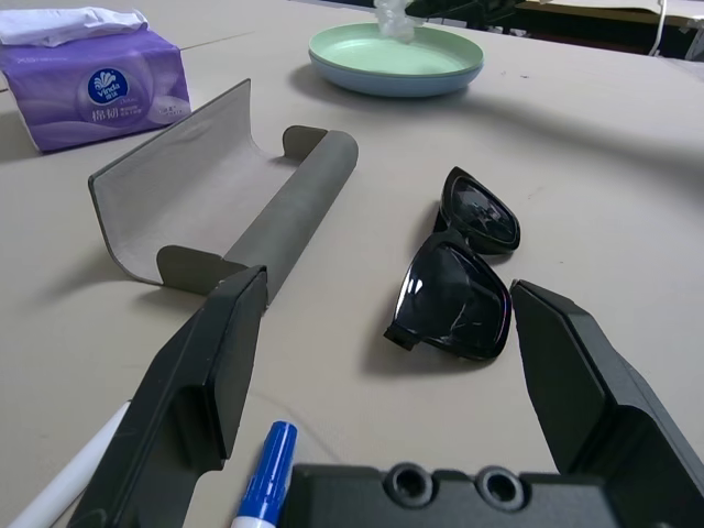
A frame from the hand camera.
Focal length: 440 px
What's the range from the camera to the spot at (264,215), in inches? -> ~9.2 inches
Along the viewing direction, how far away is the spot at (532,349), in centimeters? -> ~11.2 centimeters
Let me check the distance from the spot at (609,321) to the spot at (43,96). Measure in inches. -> ~15.3 inches
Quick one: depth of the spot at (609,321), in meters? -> ~0.221 meters
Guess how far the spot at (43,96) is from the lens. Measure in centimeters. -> ~30.2 centimeters
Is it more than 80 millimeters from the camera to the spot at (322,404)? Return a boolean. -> true
